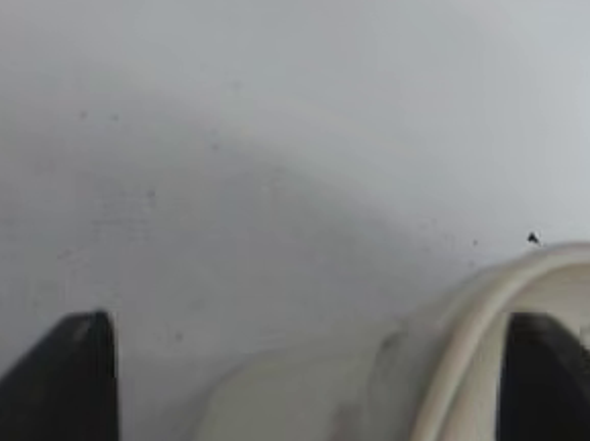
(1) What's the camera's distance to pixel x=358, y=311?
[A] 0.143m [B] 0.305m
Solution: B
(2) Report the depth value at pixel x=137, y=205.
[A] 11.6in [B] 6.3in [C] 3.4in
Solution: A
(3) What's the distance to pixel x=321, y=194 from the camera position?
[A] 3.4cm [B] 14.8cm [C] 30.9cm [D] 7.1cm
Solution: C
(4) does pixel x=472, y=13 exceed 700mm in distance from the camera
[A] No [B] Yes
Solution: A
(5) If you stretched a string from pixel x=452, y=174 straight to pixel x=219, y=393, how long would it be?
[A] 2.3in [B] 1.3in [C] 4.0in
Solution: C
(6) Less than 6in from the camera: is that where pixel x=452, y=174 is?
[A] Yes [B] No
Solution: B
